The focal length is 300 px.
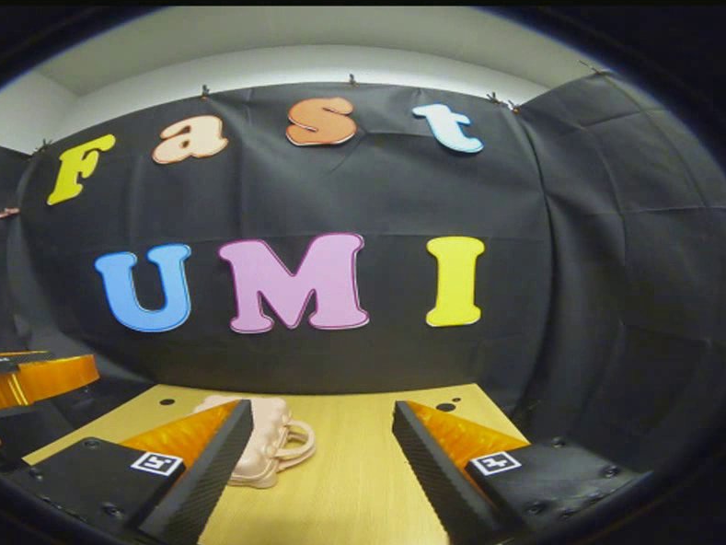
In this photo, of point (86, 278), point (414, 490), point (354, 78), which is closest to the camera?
point (414, 490)

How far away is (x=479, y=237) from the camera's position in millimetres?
790

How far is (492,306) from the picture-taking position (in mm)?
801

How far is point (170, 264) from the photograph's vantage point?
676mm

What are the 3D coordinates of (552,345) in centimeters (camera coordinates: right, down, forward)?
(64.5, 25.1, 79.3)

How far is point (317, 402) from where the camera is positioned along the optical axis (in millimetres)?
781

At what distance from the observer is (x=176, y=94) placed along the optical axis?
611 millimetres

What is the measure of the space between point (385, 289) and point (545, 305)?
562 millimetres

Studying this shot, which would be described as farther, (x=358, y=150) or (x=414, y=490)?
(x=358, y=150)

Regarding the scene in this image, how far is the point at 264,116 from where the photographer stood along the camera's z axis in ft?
2.324

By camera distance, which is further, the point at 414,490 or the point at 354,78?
the point at 354,78

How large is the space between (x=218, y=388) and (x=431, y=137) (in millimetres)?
1084

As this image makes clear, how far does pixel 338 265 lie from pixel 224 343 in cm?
40.4

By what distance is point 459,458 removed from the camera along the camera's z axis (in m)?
0.082

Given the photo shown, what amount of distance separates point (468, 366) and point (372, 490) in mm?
521

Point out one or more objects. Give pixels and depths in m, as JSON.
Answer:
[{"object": "suitcase", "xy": [270, 450], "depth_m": 0.409}]

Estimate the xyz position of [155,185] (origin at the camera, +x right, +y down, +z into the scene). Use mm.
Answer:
(-571, -300, 636)

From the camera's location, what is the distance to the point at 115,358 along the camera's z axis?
65.3cm
